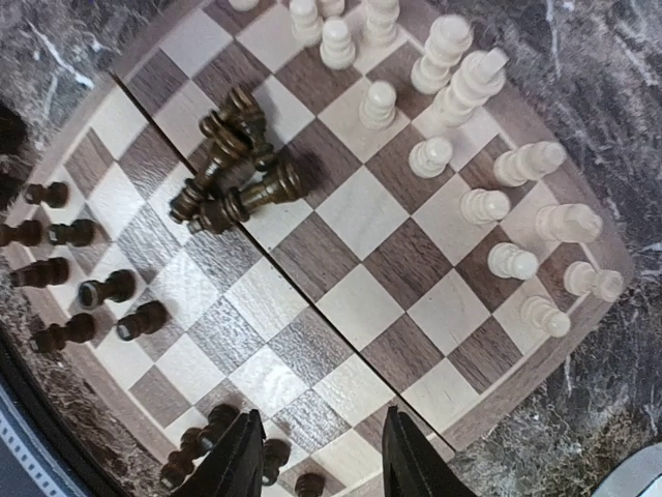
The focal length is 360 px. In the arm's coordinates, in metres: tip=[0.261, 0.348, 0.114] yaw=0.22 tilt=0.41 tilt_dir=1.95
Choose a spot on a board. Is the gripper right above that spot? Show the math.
Board: pixel (353, 302)
Spot straight below the gripper: (332, 355)
Error right in the picture: about 0.009 m
Error up in the picture: about 0.026 m
Picture right, in the arm's axes = (cos(yaw), sin(yaw)) = (cos(0.22), sin(0.22)) = (0.976, 0.218)
Picture up, in the arm's axes = (-sin(yaw), cos(yaw)) = (-0.218, 0.976)
Move = error right * picture right + error up * picture up = 0.009 * (0.976, 0.218) + 0.026 * (-0.218, 0.976) = (0.003, 0.027) m
Target = tip + move = (0.261, 0.348) + (0.003, 0.027) = (0.264, 0.375) m
Length of the move = sqrt(0.003^2 + 0.027^2) = 0.027 m
Lined up (within 0.02 m)? 0.027 >= 0.02, so no
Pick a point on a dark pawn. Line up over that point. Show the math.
Dark pawn: pixel (150, 316)
Spot straight below the gripper: (332, 355)
Error right in the picture: about -0.088 m
Error up in the picture: about 0.017 m
Picture right, in the arm's axes = (cos(yaw), sin(yaw)) = (cos(0.22), sin(0.22)) = (0.976, 0.218)
Picture up, in the arm's axes = (-sin(yaw), cos(yaw)) = (-0.218, 0.976)
Move = error right * picture right + error up * picture up = -0.088 * (0.976, 0.218) + 0.017 * (-0.218, 0.976) = (-0.090, -0.003) m
Target = tip + move = (0.261, 0.348) + (-0.090, -0.003) = (0.171, 0.345) m
Length of the move = sqrt((-0.090)^2 + (-0.003)^2) = 0.090 m
Lined up to begin with (within 0.02 m)? 0.090 >= 0.02, so no
